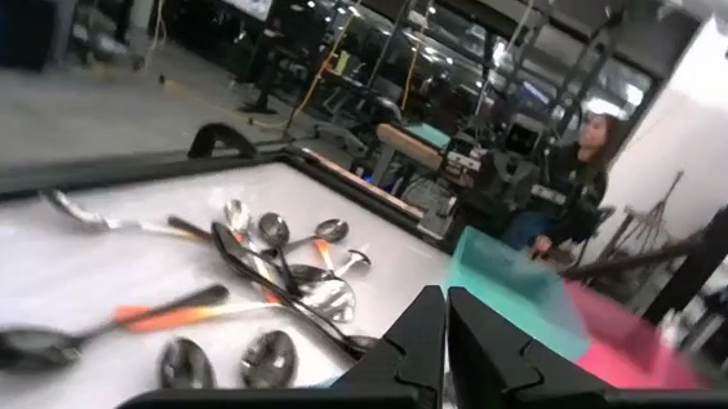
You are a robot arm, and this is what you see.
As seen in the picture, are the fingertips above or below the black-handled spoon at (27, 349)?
above
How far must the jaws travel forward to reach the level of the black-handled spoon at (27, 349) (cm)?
9.0cm
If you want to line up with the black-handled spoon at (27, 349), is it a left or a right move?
left
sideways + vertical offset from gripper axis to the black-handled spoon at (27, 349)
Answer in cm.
left by 21.4cm; down by 7.9cm
